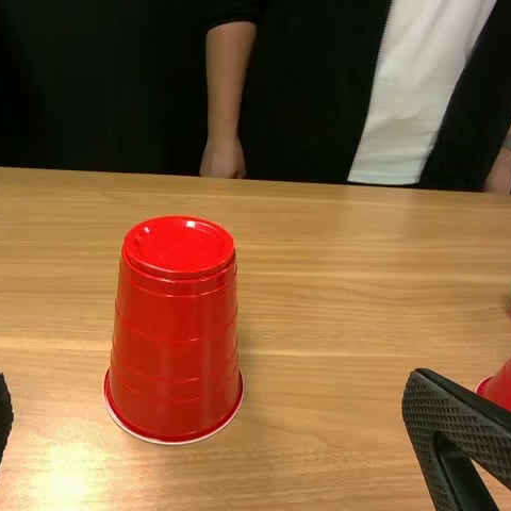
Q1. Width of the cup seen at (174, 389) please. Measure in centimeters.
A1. 6.8 cm

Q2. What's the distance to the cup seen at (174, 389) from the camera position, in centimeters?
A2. 22.6 cm

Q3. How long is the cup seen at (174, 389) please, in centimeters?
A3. 13.3 cm

